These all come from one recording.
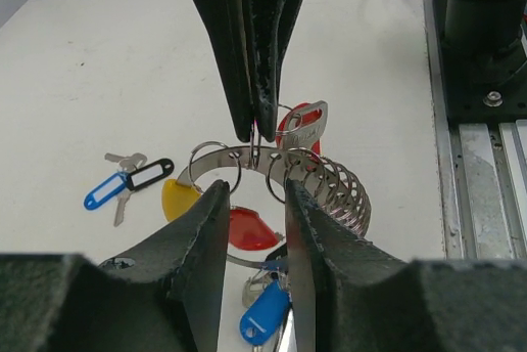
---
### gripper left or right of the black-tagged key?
right

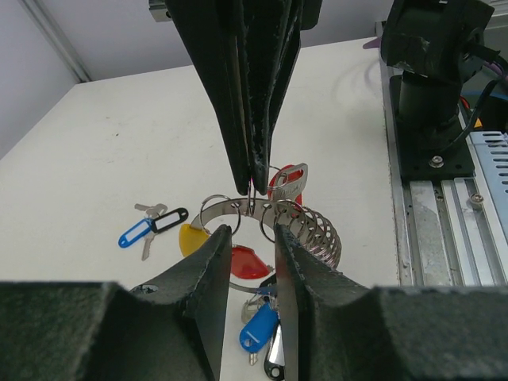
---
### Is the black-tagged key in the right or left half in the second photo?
left

